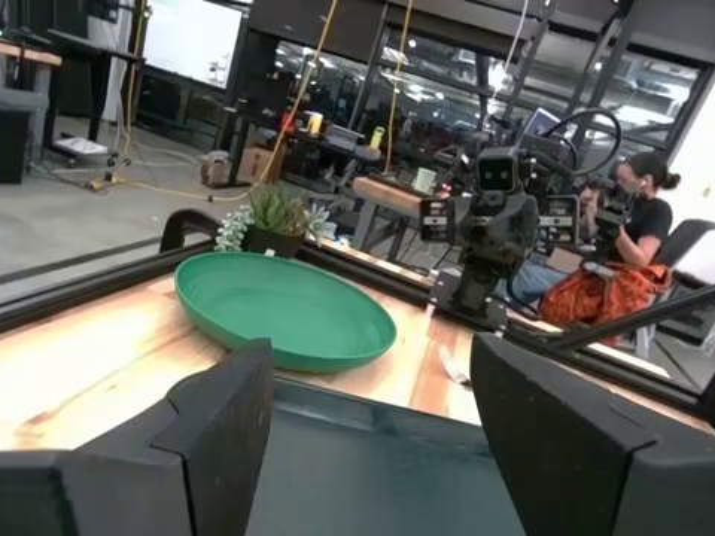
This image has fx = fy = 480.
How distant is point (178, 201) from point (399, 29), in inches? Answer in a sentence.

Point (178, 201) lies at a distance from point (399, 29) of about 85.4 inches.

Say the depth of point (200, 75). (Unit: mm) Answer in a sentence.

Point (200, 75) sits 3556 millimetres from the camera.

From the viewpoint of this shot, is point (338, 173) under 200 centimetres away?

No

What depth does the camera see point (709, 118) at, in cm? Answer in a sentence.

The camera sees point (709, 118) at a depth of 382.6 centimetres.

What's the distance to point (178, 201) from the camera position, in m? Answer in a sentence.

The range from the camera to point (178, 201) is 3.511 metres.

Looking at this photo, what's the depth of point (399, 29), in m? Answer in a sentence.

Point (399, 29) appears at a camera distance of 3.782 metres.

